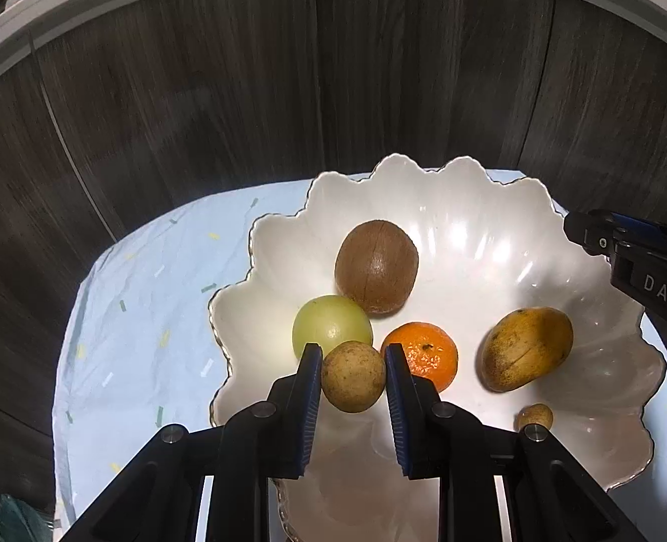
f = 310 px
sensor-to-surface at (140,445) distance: 157 mm
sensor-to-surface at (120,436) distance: 158 mm
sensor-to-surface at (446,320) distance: 210 mm
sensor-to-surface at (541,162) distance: 331 mm
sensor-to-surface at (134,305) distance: 232 mm
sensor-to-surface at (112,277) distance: 253 mm
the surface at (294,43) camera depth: 415 mm
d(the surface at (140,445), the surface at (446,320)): 239 mm
